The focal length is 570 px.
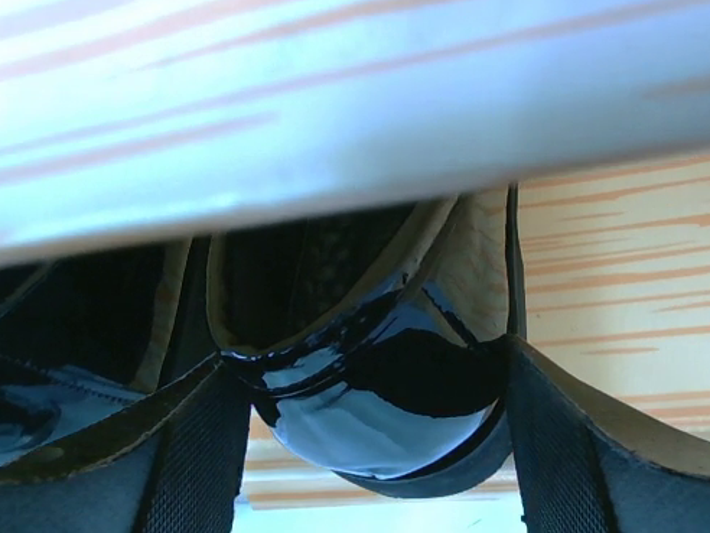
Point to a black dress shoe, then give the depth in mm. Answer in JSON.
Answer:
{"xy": [361, 408], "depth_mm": 119}

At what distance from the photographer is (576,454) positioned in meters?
0.074

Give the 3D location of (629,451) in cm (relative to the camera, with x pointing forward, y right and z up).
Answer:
(7.2, 3.6, -2.4)

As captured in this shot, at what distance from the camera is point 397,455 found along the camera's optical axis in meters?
0.130

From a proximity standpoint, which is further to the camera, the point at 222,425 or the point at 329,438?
the point at 329,438

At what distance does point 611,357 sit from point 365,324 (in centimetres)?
10.4

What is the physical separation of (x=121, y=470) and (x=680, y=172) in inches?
7.74

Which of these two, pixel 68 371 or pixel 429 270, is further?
pixel 68 371

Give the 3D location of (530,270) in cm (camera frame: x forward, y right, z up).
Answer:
(19.4, 6.1, -0.2)

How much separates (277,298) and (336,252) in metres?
0.017

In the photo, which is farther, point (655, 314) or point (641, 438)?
point (655, 314)

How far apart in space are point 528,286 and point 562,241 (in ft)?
0.067

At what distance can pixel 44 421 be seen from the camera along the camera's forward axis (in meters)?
0.159

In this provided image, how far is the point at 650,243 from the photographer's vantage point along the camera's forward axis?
185 millimetres

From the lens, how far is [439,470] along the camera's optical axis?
0.455 ft

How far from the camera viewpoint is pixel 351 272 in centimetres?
12.1

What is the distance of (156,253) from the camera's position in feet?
0.602

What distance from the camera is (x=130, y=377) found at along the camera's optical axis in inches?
6.82
